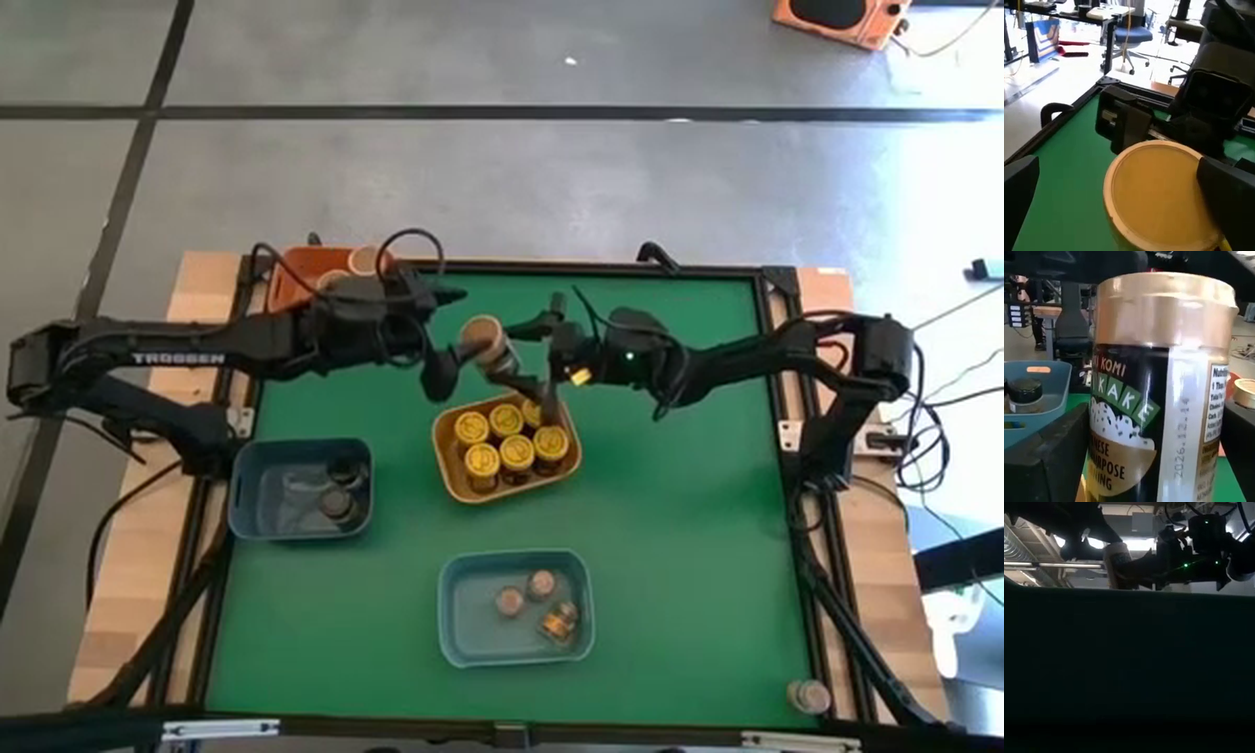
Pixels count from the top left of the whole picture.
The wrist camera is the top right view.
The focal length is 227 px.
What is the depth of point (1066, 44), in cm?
333.9
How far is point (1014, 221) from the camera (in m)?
0.078
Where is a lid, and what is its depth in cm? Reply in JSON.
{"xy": [1159, 184], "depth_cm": 10.2}
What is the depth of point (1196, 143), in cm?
18.9
